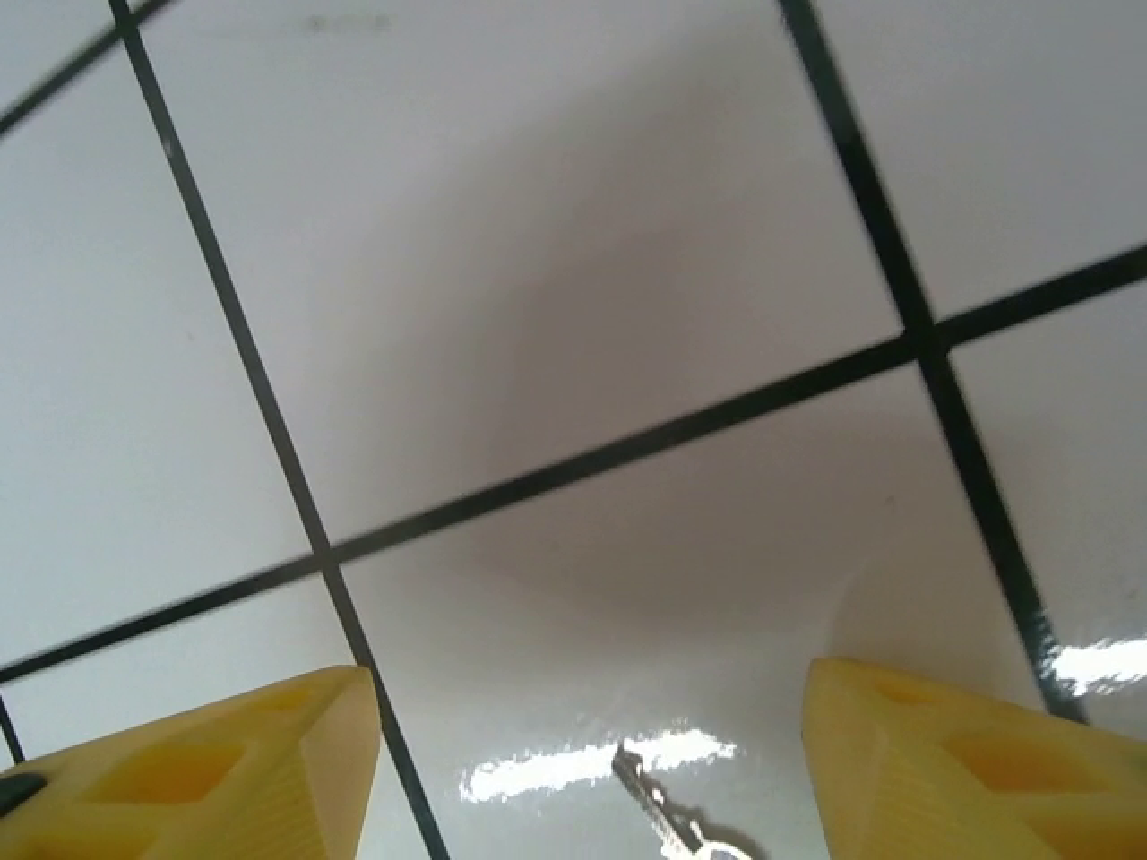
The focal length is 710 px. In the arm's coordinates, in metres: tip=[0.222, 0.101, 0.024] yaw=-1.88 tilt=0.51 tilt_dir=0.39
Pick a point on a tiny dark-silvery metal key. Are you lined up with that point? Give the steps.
Tiny dark-silvery metal key: at (667, 821)
Spot straight below the gripper: (621, 655)
Offset right in the picture ≈ 0.007 m
Offset up in the picture ≈ -0.025 m
Picture right, in the arm's axes = (cos(yaw), sin(yaw)) = (cos(-1.88), sin(-1.88)) = (-0.304, -0.953)
Picture up, in the arm's axes = (-sin(yaw), cos(yaw)) = (0.953, -0.304)
Move = offset right × picture right + offset up × picture up = 0.007 × (-0.304, -0.953) + (-0.025) × (0.953, -0.304) = (-0.026, 0.001) m
Target = tip + move = (0.222, 0.101) + (-0.026, 0.001) = (0.196, 0.102) m
Distance to move = √((-0.026)² + 0.001²) = 0.026 m
Lined up (within 0.02 m)? 0.026 ≥ 0.02, so no
